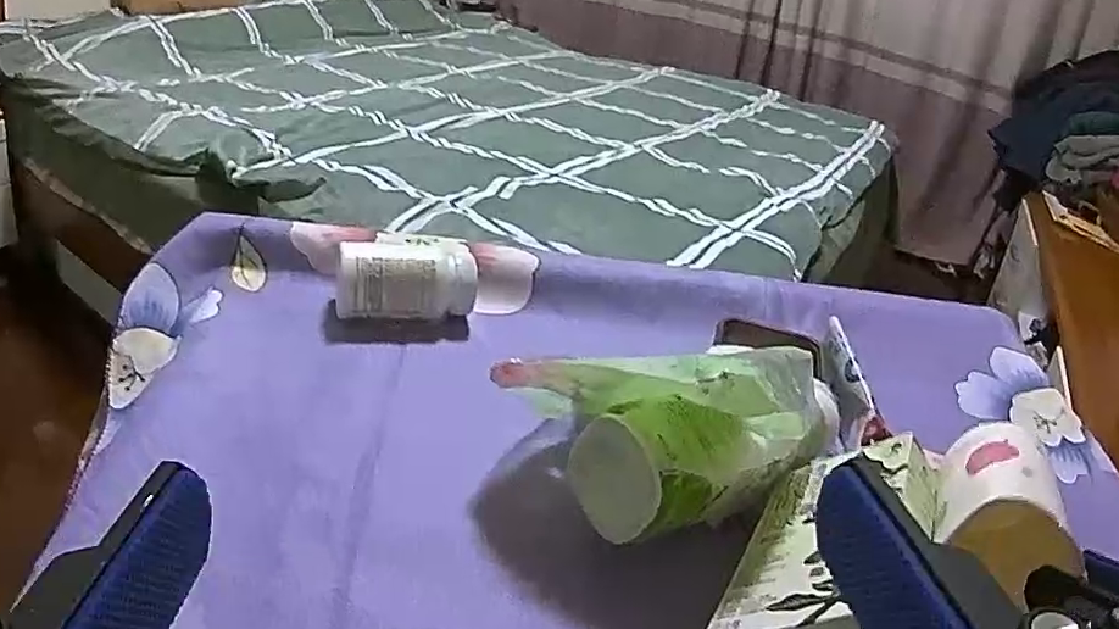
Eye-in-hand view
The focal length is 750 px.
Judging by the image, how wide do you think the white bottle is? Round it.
Just about 2 inches.

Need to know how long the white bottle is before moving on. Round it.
Around 3 inches, longest side.

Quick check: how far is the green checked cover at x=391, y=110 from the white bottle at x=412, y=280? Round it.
Around 47 inches, point to point.

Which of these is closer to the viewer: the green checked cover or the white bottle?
The white bottle, it seems.

